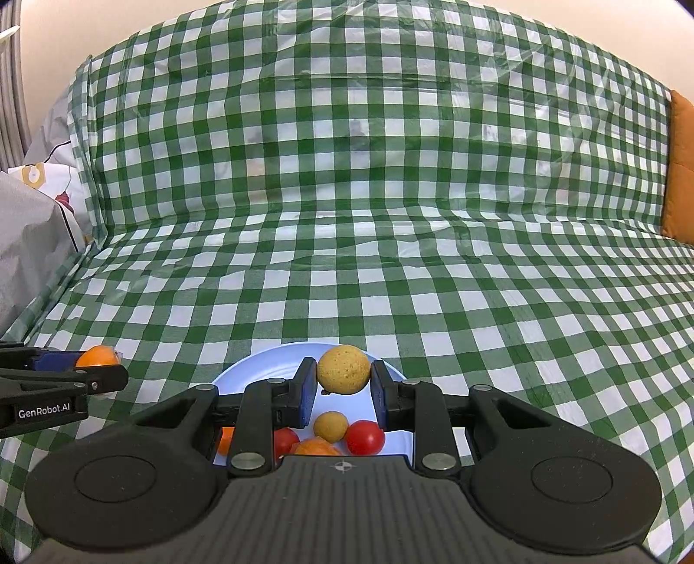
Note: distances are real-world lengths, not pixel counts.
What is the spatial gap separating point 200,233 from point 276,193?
15.5 centimetres

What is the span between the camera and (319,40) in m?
0.436

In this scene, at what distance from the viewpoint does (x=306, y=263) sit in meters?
0.450

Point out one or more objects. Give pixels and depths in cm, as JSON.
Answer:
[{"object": "red tomato", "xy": [365, 437], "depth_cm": 23.0}, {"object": "plate", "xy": [243, 373], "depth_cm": 29.1}, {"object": "yellow-brown round fruit", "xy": [344, 369], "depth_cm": 12.9}, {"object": "longan", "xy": [331, 426], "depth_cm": 24.3}]

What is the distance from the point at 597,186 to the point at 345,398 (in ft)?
2.298

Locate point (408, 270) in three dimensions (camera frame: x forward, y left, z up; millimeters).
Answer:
(435, -88, 28)

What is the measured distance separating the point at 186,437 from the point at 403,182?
1.870 ft

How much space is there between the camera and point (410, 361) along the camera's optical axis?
1.068 ft

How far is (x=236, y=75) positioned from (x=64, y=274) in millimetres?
467

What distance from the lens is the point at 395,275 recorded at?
42.5 centimetres

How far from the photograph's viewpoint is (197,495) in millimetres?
44

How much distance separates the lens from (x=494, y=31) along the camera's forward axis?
421mm

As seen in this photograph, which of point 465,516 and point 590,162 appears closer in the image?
point 465,516

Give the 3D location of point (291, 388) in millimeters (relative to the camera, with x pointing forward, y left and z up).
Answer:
(101, 17, -32)

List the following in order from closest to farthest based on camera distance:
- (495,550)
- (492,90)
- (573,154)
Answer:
(495,550) < (492,90) < (573,154)

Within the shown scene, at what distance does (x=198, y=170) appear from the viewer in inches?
20.78

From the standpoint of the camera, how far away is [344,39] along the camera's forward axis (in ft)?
1.441

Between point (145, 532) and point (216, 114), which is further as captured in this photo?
point (216, 114)
